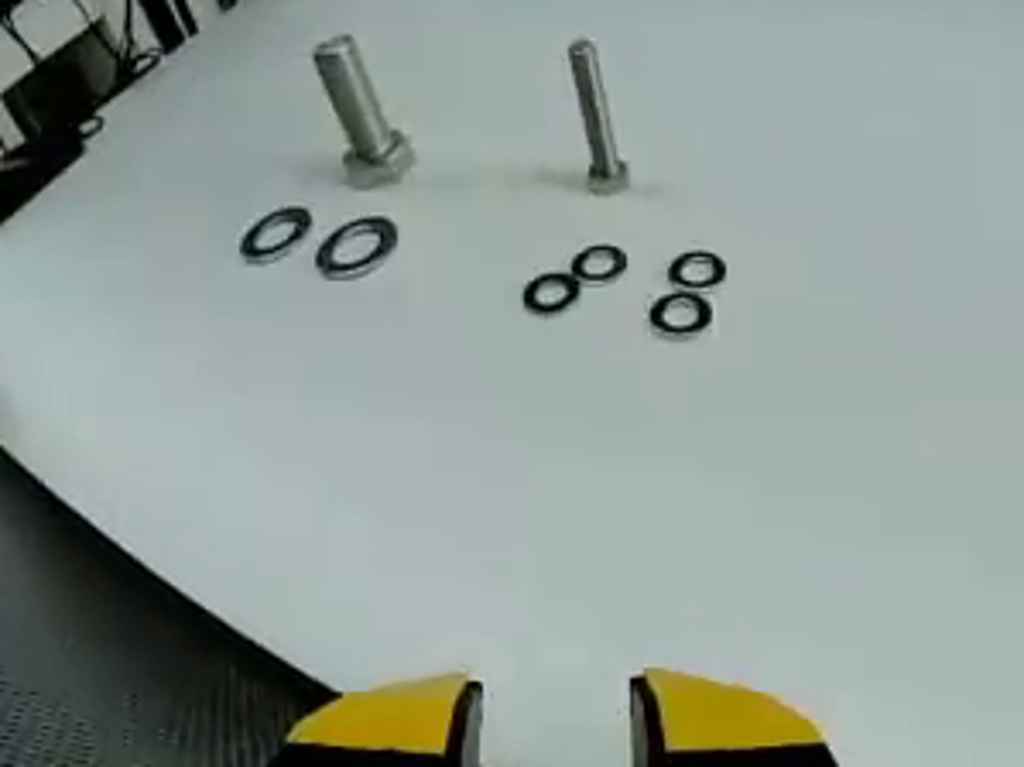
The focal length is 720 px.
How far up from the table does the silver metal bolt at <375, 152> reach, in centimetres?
6.4 centimeters.
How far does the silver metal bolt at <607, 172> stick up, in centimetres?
5.5 centimeters.
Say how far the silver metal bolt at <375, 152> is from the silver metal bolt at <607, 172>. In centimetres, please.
10.8 centimeters.
